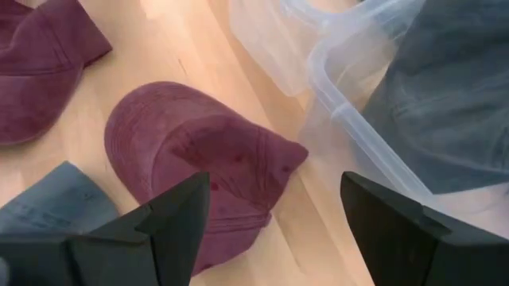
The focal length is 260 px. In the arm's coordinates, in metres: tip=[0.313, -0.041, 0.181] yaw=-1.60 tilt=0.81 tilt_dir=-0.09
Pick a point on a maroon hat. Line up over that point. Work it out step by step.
Maroon hat: pixel (177, 135)
Going straight down, the gripper lands at: (257, 232)
Offset right in the image: about -0.081 m
Offset up in the image: about 0.088 m
Image right, in the arm's axes = (cos(yaw), sin(yaw)) = (cos(-1.60), sin(-1.60)) = (-0.029, -1.000)
Image up, in the arm's axes = (-sin(yaw), cos(yaw)) = (1.000, -0.029)
Move = offset right * image right + offset up * image up = -0.081 * (-0.029, -1.000) + 0.088 * (1.000, -0.029) = (0.090, 0.078) m
Target = tip + move = (0.313, -0.041) + (0.090, 0.078) = (0.403, 0.037) m
Distance to move = sqrt(0.090^2 + 0.078^2) = 0.119 m
Already lined up (within 0.02 m)? 0.119 >= 0.02, so no
